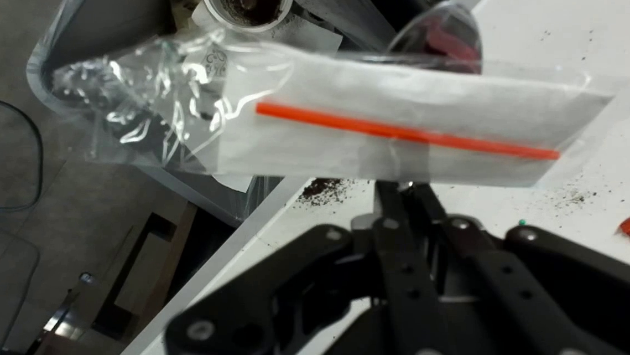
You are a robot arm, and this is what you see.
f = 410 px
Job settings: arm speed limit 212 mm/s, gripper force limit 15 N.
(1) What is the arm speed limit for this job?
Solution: 212 mm/s
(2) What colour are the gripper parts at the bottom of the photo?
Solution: Black
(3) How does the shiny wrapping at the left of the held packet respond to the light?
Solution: It shows bright white glare and reflections along its wrinkles.
(4) Estimate how far the spot near (438, 37) lies from the point at (43, 217) in the physical scene. (in cm) Write numbers in words.
Solution: one hundred forty-four centimetres
(5) The point at (373, 325) is it farther from camera than the spot near (438, 37)?
Solution: no
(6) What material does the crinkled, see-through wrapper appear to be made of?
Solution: Clear plastic
(7) How far back from the lens is the point at (43, 217)? (in cm) Write numbers in words.
Solution: one hundred twenty-seven centimetres
(8) Tell me the distance between the camera and the point at (12, 152). (in cm) Write numbers in words.
Solution: one hundred sixteen centimetres
